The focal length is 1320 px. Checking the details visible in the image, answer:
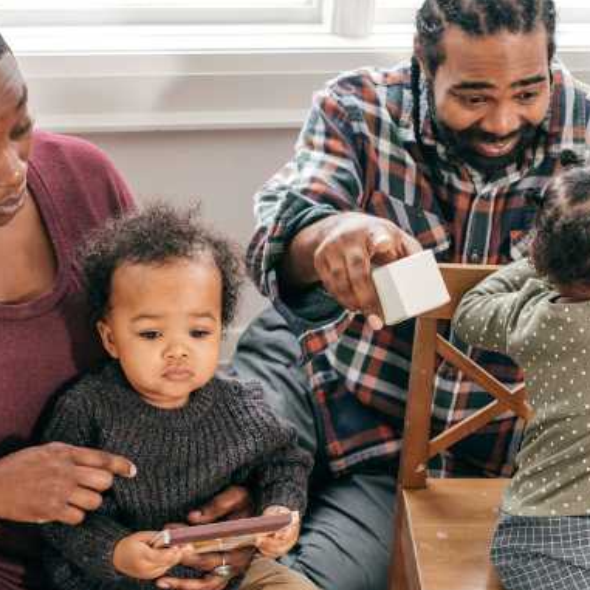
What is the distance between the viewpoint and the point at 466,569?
1945 millimetres

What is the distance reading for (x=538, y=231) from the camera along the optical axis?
1.78m

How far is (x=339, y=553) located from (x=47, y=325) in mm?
746

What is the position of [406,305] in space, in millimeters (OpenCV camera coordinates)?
(141, 14, 1678)

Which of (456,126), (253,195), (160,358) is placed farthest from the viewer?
(253,195)

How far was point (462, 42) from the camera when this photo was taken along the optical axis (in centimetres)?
200

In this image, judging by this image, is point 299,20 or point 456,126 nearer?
point 456,126

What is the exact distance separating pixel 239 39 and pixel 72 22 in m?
0.34

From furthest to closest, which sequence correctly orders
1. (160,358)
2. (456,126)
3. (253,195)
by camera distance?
1. (253,195)
2. (456,126)
3. (160,358)

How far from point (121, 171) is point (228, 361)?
1.49ft

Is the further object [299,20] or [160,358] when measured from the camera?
[299,20]

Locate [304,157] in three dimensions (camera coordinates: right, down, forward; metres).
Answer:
(0.02, -0.23, 2.20)

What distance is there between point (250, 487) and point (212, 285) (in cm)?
33

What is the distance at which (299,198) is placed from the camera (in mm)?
2025

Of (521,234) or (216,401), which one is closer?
(216,401)

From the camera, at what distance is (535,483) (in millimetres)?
1852

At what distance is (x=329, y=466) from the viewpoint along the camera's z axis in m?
2.37

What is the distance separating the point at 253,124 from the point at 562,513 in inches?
46.5

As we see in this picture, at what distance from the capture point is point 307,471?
6.11 feet

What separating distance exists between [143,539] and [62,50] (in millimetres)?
1207

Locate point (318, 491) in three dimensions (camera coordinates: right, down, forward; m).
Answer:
(0.04, 0.35, 2.37)

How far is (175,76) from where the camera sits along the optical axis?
8.49 feet

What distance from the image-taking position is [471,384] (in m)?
2.22
